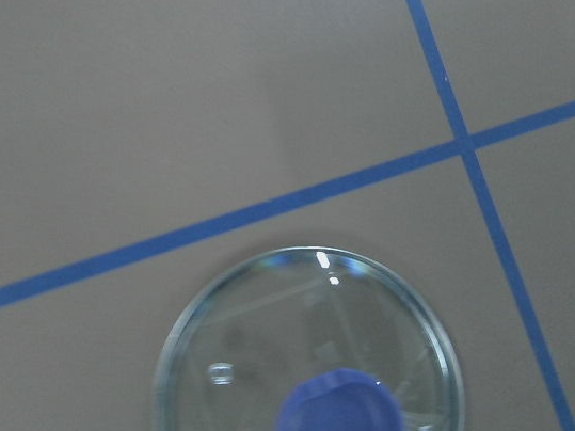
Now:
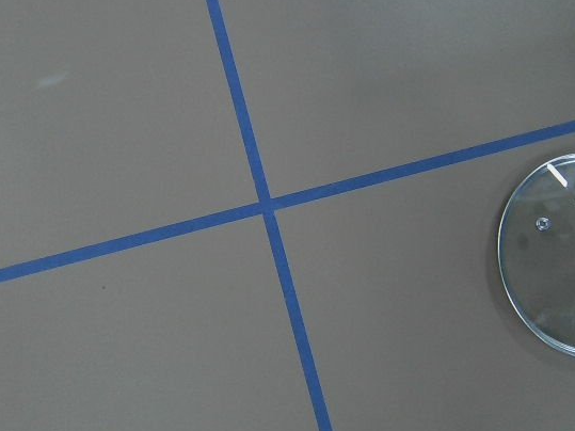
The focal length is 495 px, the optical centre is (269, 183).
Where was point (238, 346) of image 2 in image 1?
out of view
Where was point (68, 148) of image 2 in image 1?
out of view
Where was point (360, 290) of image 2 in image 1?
out of view
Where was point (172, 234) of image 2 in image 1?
out of view
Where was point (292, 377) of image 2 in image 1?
out of view
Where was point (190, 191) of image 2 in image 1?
out of view
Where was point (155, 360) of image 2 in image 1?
out of view
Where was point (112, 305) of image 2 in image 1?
out of view
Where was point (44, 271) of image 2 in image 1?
out of view
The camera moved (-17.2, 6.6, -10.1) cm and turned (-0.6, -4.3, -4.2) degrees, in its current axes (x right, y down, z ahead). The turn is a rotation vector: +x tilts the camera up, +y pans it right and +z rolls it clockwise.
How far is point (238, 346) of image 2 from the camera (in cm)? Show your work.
Same point in image 1: out of view, so can't triangulate
Estimated depth ~ 38.9 cm
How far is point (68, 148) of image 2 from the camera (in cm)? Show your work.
Same point in image 1: out of view, so can't triangulate
Estimated depth ~ 39.6 cm
